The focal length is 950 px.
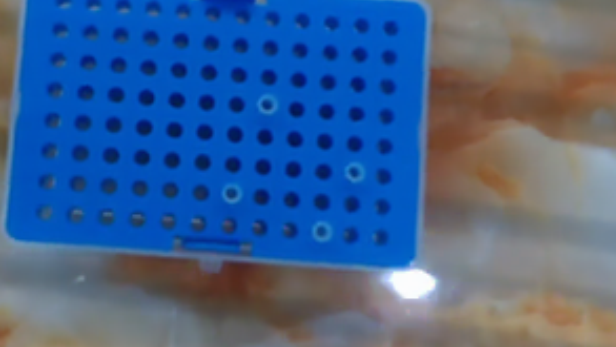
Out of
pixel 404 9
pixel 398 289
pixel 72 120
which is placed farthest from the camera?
pixel 398 289

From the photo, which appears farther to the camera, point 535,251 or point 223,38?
point 535,251

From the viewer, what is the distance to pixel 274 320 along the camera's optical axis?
12.34 inches

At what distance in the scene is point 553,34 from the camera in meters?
0.338

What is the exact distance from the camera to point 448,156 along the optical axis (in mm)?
328

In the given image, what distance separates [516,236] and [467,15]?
0.076 m

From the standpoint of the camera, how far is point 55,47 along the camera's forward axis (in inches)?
10.76

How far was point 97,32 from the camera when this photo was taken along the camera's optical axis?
0.913 ft

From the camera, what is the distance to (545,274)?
1.086 ft

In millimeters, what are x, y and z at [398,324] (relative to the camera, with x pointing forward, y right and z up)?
(321, 29, -49)

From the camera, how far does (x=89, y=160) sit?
0.894 ft

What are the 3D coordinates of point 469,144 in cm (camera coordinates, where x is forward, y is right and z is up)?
(33.0, 5.4, 1.0)

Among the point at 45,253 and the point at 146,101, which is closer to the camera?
the point at 146,101

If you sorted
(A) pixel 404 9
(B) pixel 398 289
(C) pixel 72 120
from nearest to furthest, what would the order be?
(C) pixel 72 120 < (A) pixel 404 9 < (B) pixel 398 289

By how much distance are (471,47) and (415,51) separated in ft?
0.151

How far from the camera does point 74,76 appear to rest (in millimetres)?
274

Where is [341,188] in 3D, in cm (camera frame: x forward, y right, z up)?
(28.5, 1.0, -0.4)

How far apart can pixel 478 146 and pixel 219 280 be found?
98 mm

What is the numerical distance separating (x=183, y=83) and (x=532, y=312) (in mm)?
141

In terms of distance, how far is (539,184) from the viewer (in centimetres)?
33.3

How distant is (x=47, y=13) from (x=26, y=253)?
0.079m

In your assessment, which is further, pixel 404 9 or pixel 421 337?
pixel 421 337
